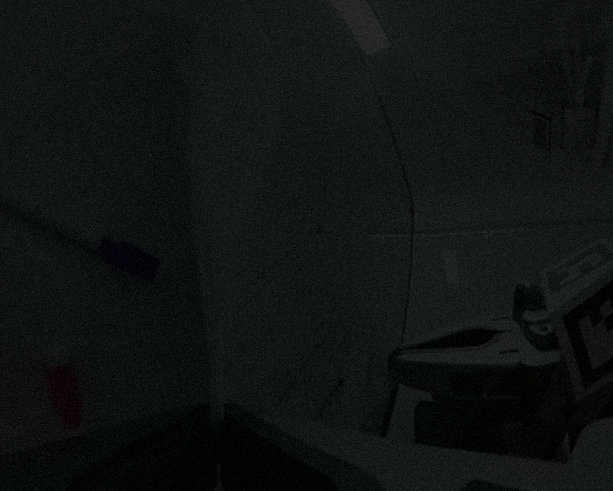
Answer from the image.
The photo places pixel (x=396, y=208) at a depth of 859 millimetres.
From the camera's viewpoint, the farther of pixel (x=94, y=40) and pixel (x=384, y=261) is pixel (x=384, y=261).
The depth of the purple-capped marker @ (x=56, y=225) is 88 millimetres.
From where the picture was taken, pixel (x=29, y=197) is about 79 millimetres away.
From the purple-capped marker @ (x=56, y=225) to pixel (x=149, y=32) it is 149 millimetres.
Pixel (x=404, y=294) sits 953 millimetres from the camera.
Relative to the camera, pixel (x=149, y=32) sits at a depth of 142 millimetres.
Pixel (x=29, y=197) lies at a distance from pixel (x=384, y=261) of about 672 millimetres.
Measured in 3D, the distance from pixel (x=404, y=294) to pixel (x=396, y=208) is 297 millimetres.
